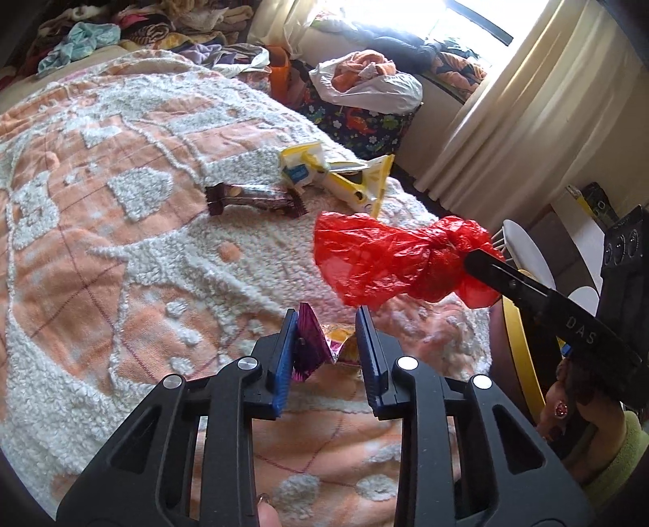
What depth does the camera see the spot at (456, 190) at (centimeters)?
About 115.2 centimeters.
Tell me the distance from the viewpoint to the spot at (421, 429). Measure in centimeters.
Roughly 4.9 centimeters from the viewpoint.
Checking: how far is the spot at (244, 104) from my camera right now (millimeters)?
Close to 269 millimeters.
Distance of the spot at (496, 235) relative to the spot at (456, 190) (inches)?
18.2 inches or so.
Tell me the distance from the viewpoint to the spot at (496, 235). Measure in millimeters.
I'd estimate 781 millimeters.
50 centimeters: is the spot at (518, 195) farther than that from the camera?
Yep
